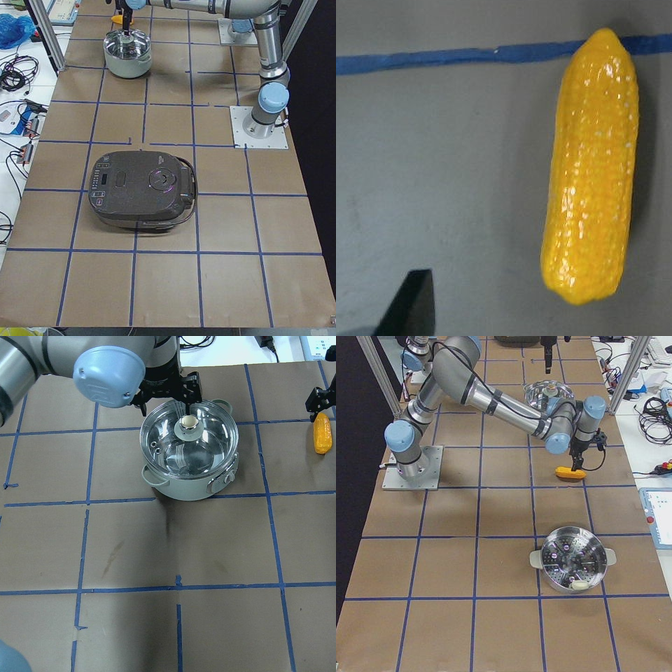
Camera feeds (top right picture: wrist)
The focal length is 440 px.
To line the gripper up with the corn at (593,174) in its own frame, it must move 1 inch up.
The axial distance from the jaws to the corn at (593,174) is 2 inches.
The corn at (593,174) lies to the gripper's right.
